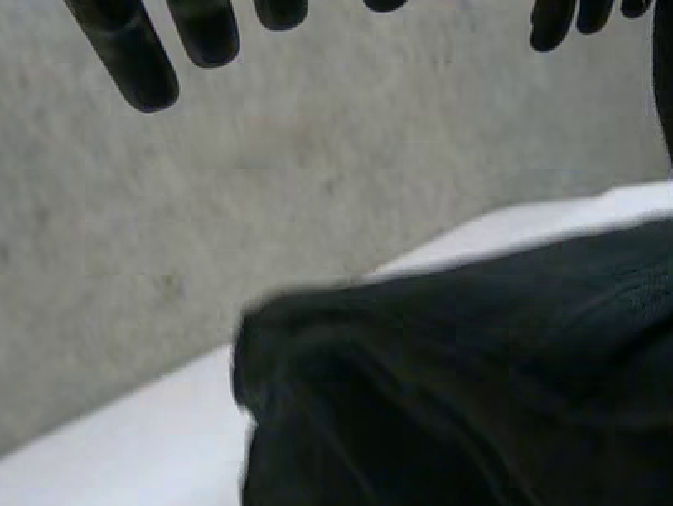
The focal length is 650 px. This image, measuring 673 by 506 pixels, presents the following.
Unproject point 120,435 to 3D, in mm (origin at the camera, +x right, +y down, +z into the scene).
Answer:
(-153, 130, 480)

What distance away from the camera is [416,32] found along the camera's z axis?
2.591ft

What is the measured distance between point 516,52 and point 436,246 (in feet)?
1.093

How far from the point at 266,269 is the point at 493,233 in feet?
0.834

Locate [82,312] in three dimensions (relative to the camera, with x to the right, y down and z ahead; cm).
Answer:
(-21.1, 5.0, 56.7)

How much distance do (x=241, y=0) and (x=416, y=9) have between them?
238 millimetres

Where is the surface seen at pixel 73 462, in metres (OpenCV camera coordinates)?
(-0.177, 0.142, 0.459)

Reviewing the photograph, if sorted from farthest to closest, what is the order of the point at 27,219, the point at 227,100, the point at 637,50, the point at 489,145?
the point at 637,50, the point at 489,145, the point at 227,100, the point at 27,219

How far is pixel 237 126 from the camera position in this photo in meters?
0.653

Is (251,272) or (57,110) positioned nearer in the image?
(57,110)

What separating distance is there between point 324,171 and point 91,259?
0.253 m

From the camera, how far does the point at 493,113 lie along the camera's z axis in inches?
33.88

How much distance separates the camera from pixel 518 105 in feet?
2.919

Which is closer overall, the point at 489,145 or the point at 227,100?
the point at 227,100

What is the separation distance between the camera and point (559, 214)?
2.246 ft

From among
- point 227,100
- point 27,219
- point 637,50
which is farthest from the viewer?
point 637,50

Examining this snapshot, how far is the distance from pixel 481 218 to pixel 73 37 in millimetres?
496

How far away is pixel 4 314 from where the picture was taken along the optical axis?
1.759 feet

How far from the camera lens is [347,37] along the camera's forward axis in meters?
0.732

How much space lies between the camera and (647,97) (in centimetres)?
108.2

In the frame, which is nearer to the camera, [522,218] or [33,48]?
[33,48]

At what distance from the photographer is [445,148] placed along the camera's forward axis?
809mm

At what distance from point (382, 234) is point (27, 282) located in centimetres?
36.4
